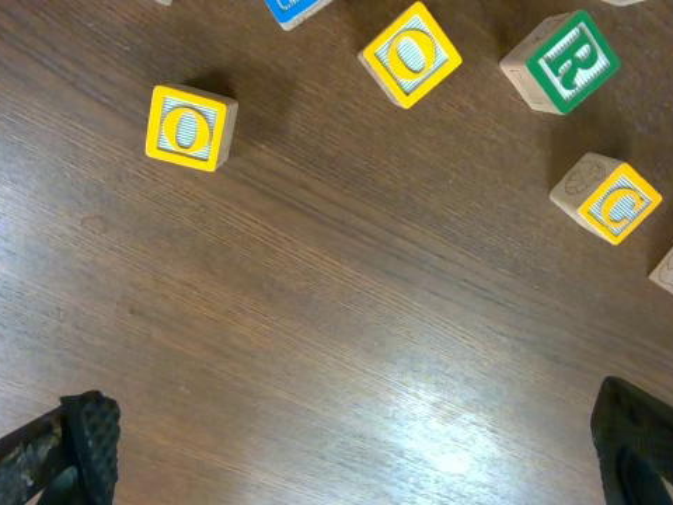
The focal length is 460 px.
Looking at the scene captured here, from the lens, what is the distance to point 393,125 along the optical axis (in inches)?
8.79

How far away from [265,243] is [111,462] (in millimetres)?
162

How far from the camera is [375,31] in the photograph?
20.8cm

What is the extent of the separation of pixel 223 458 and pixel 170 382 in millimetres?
66

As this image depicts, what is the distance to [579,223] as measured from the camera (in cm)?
23.6

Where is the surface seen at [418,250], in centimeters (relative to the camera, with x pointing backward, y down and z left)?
(-24.7, -0.1, -4.5)

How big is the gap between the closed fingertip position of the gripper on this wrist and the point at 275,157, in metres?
0.158

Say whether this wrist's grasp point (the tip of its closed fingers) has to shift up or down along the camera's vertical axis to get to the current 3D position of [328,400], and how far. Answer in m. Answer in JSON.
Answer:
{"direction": "down", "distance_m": 0.058}

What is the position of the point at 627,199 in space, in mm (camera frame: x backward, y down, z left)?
(-208, -24, -135)

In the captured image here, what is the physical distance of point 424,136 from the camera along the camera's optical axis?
22.6cm

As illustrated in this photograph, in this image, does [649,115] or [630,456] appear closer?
[630,456]

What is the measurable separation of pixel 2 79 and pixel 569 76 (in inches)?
9.97

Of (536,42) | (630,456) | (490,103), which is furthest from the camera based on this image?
(490,103)

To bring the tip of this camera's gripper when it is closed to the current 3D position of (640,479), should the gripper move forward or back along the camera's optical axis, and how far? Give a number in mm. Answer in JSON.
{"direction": "back", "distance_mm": 21}

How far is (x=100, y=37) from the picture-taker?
0.205 metres

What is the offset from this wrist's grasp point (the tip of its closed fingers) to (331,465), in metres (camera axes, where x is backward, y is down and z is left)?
(-0.206, 0.107, 0.003)

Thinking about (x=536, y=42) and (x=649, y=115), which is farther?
(x=649, y=115)

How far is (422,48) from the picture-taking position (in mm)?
183

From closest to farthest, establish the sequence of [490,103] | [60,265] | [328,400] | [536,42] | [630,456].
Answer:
[630,456], [536,42], [490,103], [60,265], [328,400]

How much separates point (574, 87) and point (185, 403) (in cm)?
26.7

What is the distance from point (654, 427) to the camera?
0.071 meters

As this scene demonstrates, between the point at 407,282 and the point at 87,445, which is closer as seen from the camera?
the point at 87,445

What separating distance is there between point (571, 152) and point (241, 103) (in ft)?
0.547

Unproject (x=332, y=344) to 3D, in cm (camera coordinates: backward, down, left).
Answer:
(-26.7, 5.4, 0.2)

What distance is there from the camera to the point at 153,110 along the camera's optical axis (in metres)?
0.189

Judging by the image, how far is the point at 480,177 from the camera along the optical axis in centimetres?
23.4

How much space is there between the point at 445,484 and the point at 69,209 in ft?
0.948
